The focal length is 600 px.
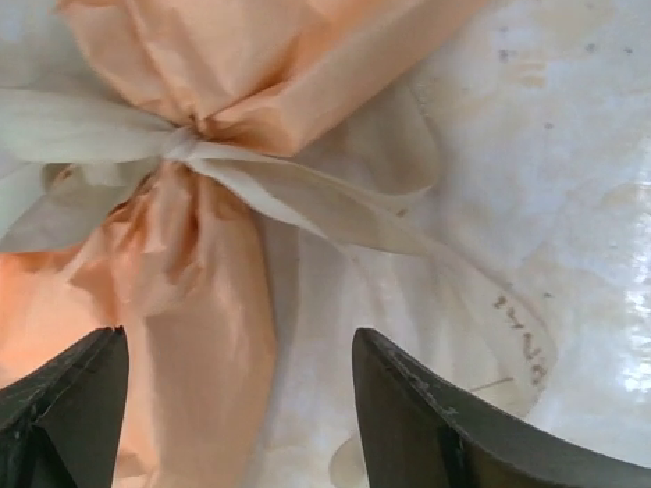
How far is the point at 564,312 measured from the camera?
21.5cm

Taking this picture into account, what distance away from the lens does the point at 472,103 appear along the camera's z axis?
209 millimetres

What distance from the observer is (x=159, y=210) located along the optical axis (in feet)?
0.61

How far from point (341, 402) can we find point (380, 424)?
12.5 centimetres

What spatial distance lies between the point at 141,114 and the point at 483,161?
114mm

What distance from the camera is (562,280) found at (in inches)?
8.38

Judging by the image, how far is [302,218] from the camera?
0.18 metres

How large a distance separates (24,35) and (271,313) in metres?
0.16

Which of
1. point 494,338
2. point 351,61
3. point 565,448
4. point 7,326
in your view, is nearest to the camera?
point 565,448

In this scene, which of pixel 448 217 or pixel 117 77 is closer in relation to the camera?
pixel 117 77

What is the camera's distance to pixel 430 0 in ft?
0.54

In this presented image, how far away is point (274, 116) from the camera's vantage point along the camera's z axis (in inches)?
6.85

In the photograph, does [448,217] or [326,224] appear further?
[448,217]

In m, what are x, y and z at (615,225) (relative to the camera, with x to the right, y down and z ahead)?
(0.092, -0.006, 0.206)

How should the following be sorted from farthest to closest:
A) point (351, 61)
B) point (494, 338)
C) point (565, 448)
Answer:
point (494, 338) > point (351, 61) > point (565, 448)

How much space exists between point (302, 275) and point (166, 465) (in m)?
0.09

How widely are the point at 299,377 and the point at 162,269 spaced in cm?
8.7

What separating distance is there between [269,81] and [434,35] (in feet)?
0.16

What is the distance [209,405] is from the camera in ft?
0.65

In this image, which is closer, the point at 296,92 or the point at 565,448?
the point at 565,448

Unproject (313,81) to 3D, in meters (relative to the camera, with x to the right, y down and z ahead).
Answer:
(-0.004, -0.045, 0.169)

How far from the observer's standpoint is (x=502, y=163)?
0.689ft

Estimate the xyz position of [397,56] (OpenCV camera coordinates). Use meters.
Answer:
(0.020, -0.054, 0.176)
